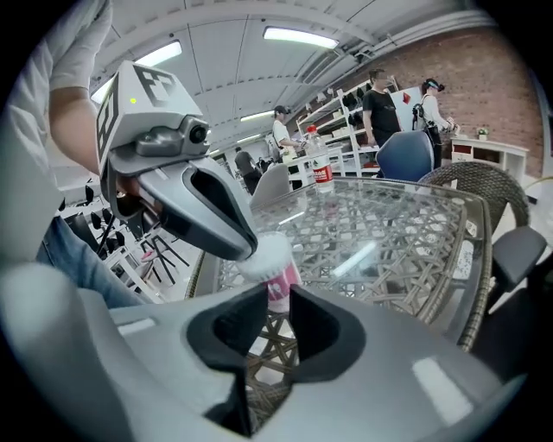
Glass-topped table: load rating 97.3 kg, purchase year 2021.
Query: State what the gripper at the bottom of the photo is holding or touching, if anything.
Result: Its black-tipped jaws are around a small white and pink container.
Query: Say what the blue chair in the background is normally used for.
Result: Sitting on
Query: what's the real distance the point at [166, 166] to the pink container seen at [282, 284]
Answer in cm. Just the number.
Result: 14.3
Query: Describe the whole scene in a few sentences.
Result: A wide-angle view shows a bright indoor room with a glass-topped woven table, chairs, white shelves and a brick wall. Two grey gripper devices are in the foreground near a small container, and a person stands close by on the left. Several other people are standing in the background.
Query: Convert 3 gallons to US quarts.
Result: 3 US gallons is equal to 12 US quarts.
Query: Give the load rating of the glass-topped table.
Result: 97.3 kg
